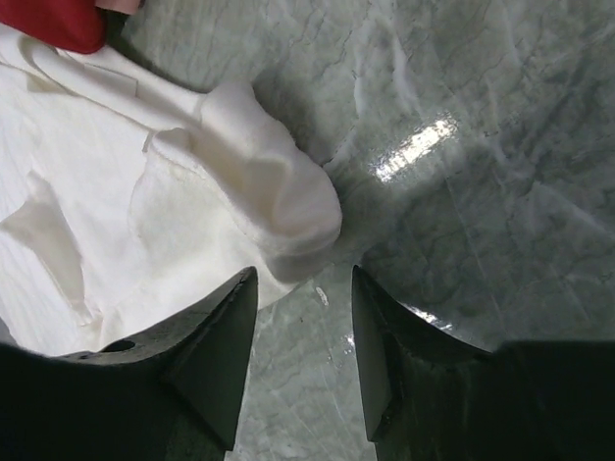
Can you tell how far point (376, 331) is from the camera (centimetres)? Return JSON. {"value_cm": 8.8}
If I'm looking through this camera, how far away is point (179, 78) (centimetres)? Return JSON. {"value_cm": 17.4}
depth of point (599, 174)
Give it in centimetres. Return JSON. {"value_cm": 9.3}
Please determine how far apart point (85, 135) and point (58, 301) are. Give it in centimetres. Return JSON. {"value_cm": 25.7}
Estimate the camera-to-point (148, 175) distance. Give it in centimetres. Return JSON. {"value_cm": 16.2}
